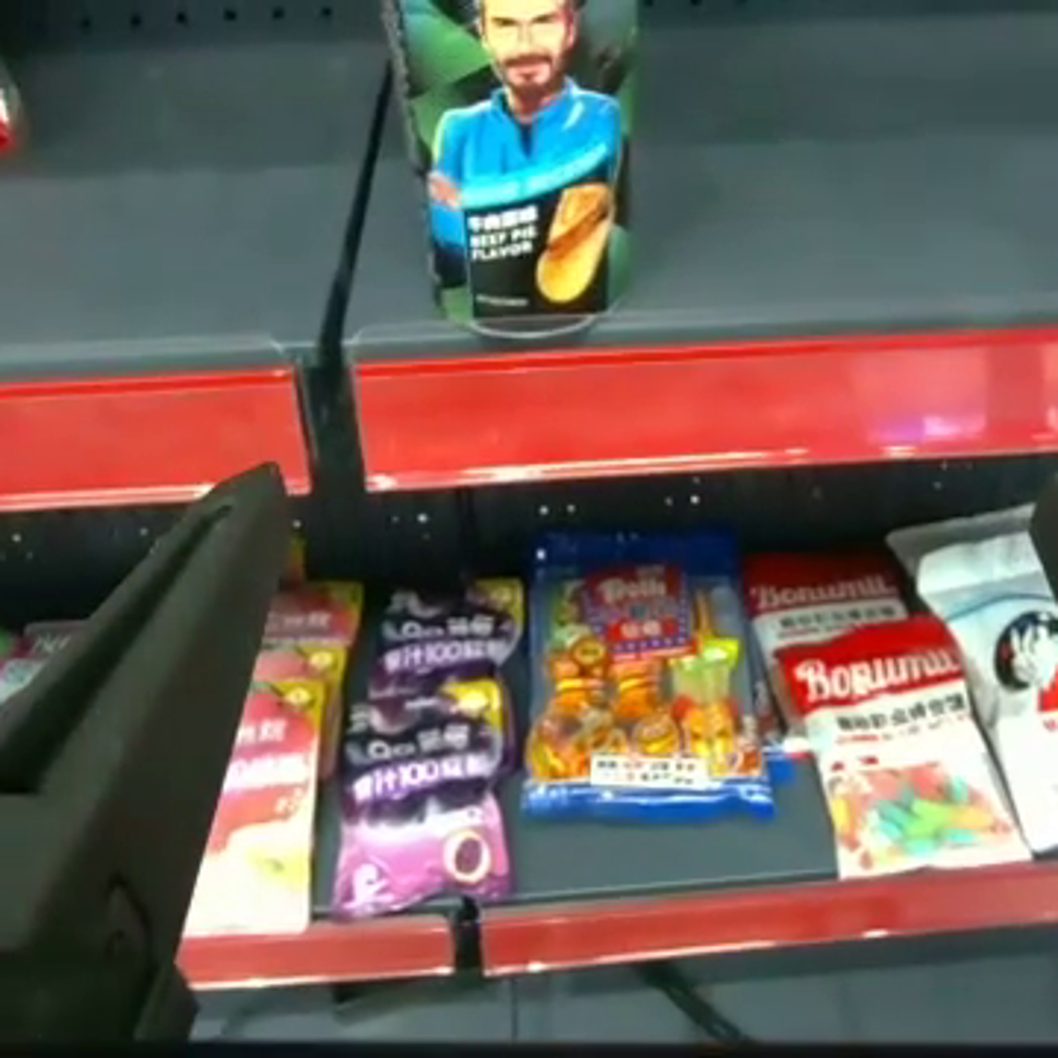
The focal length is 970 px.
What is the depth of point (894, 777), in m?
0.63
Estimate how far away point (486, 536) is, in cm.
75.8
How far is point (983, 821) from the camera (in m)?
0.62
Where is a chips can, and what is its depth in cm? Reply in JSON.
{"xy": [515, 69], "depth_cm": 24.8}
